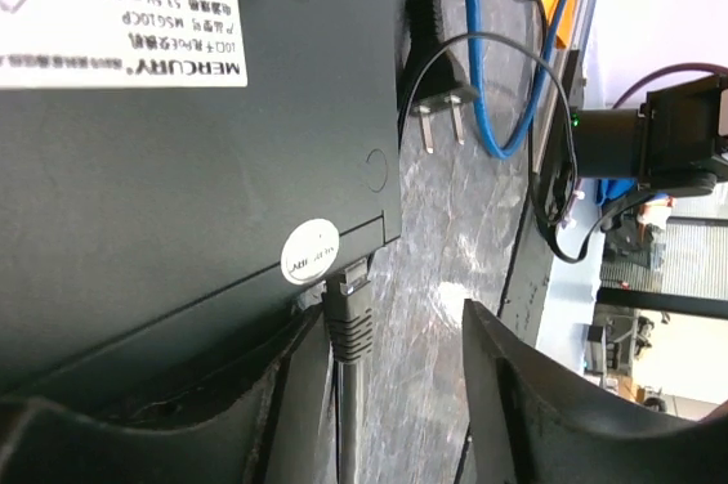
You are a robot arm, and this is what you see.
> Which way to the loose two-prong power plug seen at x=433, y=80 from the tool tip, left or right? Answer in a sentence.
Compared with the jaws, the loose two-prong power plug seen at x=433, y=80 is off to the right.
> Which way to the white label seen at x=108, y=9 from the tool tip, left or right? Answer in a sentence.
Compared with the jaws, the white label seen at x=108, y=9 is off to the left.
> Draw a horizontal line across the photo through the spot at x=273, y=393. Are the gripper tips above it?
Yes.
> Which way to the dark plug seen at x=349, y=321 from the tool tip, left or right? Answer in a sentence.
Compared with the jaws, the dark plug seen at x=349, y=321 is off to the left.
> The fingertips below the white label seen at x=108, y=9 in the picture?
Yes.
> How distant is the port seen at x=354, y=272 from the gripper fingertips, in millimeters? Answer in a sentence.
From the end effector fingertips to the port seen at x=354, y=272 it is 28 millimeters.
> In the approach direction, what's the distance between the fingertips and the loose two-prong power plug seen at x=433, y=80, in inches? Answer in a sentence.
The along-axis distance from the fingertips to the loose two-prong power plug seen at x=433, y=80 works out to 3.1 inches.
